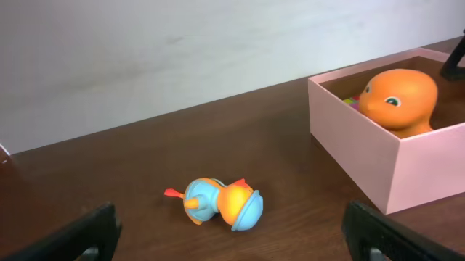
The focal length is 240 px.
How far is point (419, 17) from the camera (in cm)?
60.0
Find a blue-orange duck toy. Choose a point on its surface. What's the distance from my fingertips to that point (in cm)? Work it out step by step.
Where the fingertips would meet: at (231, 214), depth ≈ 9.5 cm
Blue-orange duck toy: at (211, 198), depth ≈ 27.9 cm
Ahead = object depth − fingertip depth = 27.9 − 9.5 = 18.4 cm
Right of the fingertips ≈ -2.6 cm
Down from the fingertips ≈ 4.6 cm
Distance = √(ahead² + right² + down²) = √(18.4² + (-2.6)² + 4.6²) = 19.1 cm
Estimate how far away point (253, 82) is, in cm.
62.1
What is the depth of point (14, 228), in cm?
37.3
